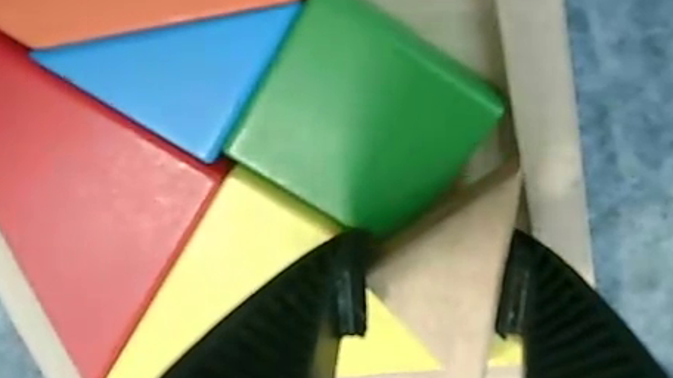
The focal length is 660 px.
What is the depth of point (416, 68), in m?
0.107
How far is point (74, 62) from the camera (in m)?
0.111
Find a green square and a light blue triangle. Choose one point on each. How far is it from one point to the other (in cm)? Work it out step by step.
Green square: pixel (363, 120), depth: about 11.2 cm
Light blue triangle: pixel (183, 80), depth: about 11.0 cm
Gap across the image: about 3.0 cm
Depth gap = 11.2 - 11.0 = 0.2 cm
Straight-line distance = sqrt(gap across the image^2 + depth gap^2) = sqrt(3.0^2 + 0.2^2) = 3.0 cm
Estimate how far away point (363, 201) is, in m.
0.119
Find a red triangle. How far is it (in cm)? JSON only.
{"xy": [95, 203], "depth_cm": 12.3}
